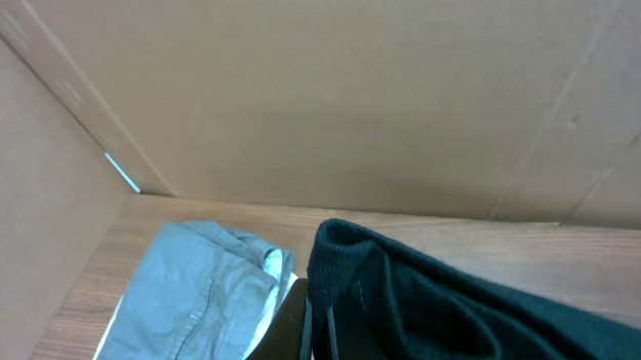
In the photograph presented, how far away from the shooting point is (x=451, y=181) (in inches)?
23.02

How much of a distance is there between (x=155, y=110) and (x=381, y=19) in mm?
384

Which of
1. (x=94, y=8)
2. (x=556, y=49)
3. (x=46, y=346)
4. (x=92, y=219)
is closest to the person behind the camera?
(x=556, y=49)

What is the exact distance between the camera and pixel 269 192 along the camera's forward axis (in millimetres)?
692

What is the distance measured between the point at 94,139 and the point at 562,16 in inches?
30.16

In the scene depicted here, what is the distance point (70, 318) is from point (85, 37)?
0.49 meters

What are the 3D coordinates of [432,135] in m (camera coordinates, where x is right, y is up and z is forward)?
(0.169, 0.068, 0.503)

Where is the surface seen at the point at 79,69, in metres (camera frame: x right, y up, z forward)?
(-0.362, 0.167, 0.497)

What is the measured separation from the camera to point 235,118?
0.53 m

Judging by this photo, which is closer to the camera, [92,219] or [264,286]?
[264,286]

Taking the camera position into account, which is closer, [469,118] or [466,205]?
[469,118]

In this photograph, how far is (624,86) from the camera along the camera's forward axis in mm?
402

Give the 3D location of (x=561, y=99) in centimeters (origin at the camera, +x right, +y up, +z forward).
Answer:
(31.0, 10.4, 42.6)

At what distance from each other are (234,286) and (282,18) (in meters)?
0.38

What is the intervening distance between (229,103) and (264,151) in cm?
11.3

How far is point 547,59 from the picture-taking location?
0.38m

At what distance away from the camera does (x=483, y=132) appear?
1.592ft

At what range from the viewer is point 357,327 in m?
0.07

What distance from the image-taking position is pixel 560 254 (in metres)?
0.60

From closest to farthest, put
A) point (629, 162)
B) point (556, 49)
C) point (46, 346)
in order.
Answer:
point (556, 49)
point (629, 162)
point (46, 346)

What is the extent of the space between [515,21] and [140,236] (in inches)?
29.34

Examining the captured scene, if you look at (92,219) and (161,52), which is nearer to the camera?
(161,52)

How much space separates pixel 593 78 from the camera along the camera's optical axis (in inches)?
15.62
